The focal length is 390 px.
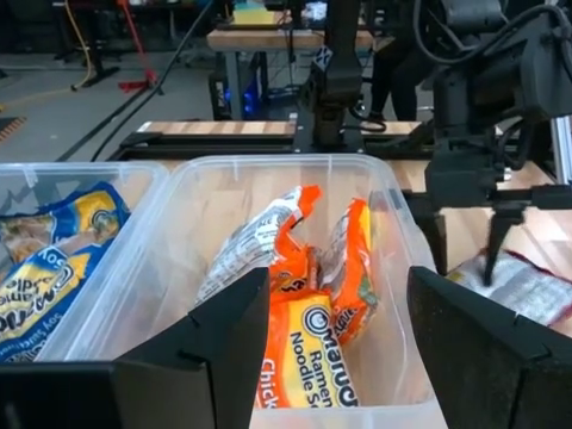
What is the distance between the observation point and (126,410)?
0.037 m

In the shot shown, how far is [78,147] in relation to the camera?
2.749 metres

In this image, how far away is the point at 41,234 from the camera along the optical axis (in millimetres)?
365

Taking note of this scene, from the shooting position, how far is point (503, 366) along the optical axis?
2.43 inches

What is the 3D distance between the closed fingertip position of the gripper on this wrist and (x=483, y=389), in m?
0.048

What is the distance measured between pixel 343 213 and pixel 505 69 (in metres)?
0.185

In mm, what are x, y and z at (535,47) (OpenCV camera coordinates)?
(183, -123, 272)

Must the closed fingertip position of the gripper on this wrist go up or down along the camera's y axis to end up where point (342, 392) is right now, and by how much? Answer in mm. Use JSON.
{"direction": "down", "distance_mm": 107}

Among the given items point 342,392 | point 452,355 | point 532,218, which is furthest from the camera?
point 532,218

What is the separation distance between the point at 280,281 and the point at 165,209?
0.349 ft

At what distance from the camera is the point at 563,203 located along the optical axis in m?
0.348

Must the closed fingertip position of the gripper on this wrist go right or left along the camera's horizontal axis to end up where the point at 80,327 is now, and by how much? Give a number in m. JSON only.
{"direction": "left", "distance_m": 0.121}

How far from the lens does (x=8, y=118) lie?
3389 mm

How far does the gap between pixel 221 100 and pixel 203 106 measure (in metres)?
0.781

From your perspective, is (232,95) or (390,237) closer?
(390,237)

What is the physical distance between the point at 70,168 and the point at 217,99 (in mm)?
2338

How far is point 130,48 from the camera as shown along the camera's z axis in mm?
4465

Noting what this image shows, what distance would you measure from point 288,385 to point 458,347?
216mm

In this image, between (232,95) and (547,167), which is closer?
(547,167)

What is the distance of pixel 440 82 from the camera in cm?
34.0

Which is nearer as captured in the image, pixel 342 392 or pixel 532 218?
pixel 342 392

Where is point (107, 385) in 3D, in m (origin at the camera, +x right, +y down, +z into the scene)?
(-0.016, 0.016, 0.035)

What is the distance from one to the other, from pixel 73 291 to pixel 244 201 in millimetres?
172

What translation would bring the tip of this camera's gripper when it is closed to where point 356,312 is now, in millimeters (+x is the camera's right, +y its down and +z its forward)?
(37, 52, 171)

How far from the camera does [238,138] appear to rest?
2.500 ft

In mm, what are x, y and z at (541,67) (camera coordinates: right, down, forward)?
(187, -108, 272)

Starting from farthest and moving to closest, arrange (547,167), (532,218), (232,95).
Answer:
(232,95), (547,167), (532,218)
